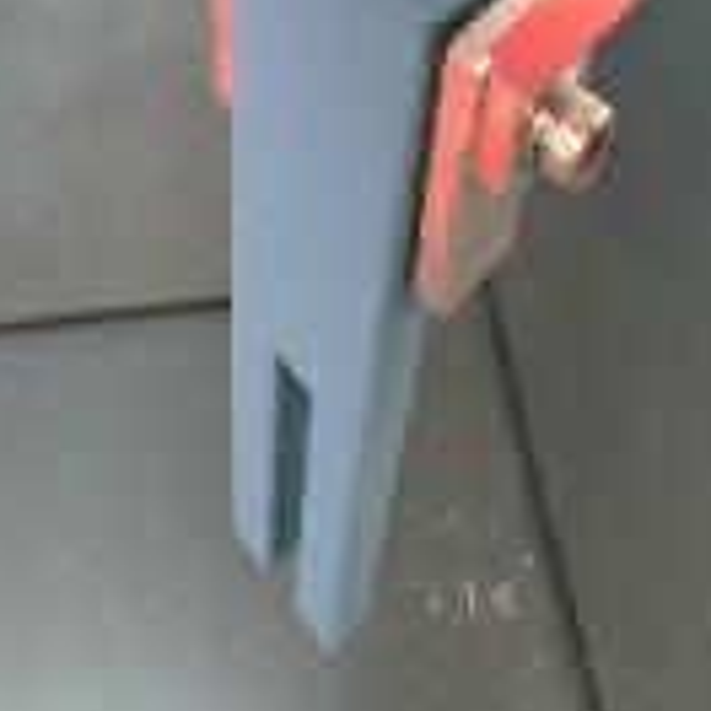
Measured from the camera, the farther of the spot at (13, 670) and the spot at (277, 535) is the spot at (13, 670).
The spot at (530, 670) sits thirty-six centimetres from the camera.
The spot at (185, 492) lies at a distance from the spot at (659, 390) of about twenty-one centimetres.
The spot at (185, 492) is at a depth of thirty-nine centimetres.
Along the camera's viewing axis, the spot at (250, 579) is thirty-seven centimetres out.
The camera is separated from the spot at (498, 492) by thirty-nine centimetres.
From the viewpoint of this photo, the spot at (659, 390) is thirty-six centimetres away.
